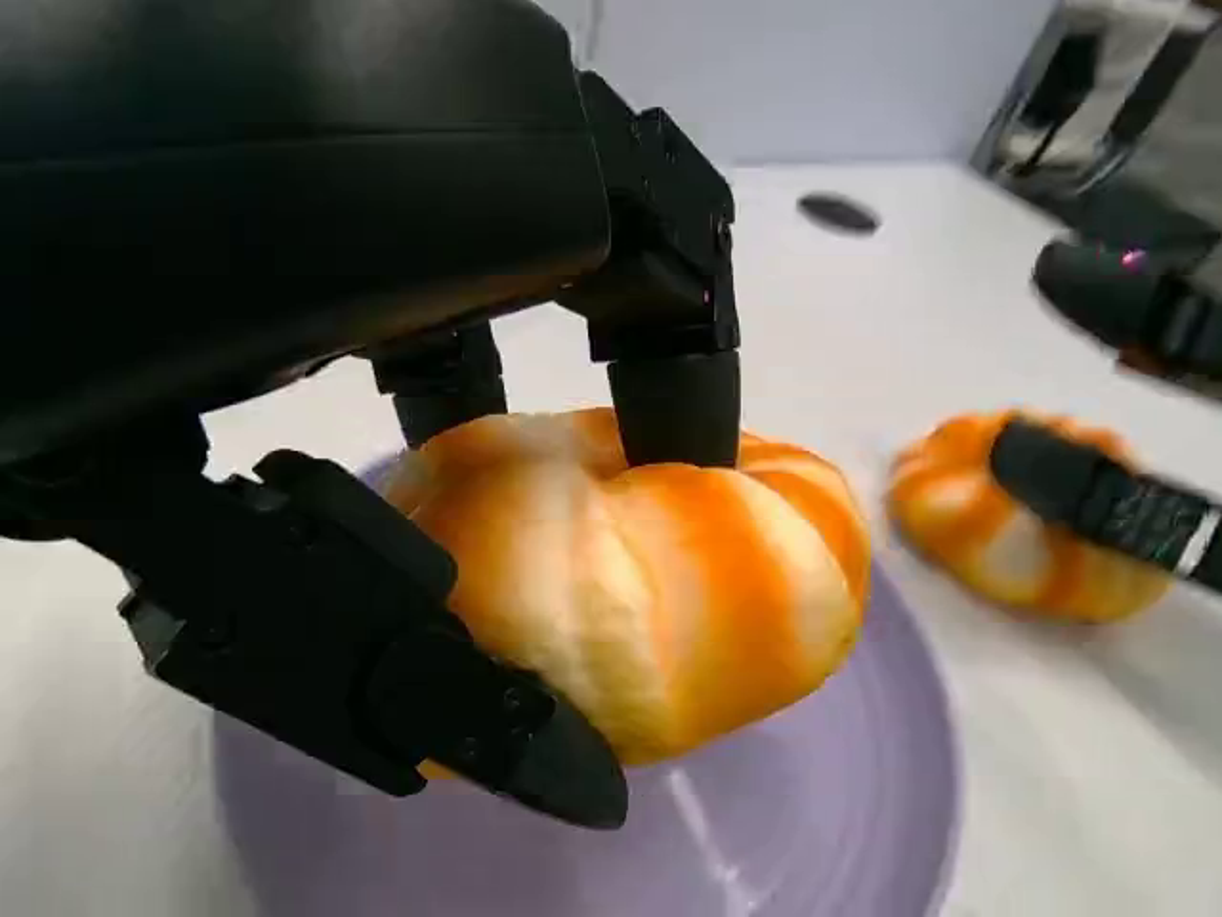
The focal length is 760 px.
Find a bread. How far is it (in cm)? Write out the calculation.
Position in the image: (948, 505)
Endpoints: (927, 438), (1096, 622)
Apparent span = √((1096 - 927)² + (622 - 438)²) = 250 px
True span ≈ 9.1 cm
Distance from the camera = focal length × true span / apparent span = 760 × 9.1 / 250 = 27.7 cm
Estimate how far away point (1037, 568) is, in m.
0.264
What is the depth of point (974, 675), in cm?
26.1
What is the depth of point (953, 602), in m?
0.284
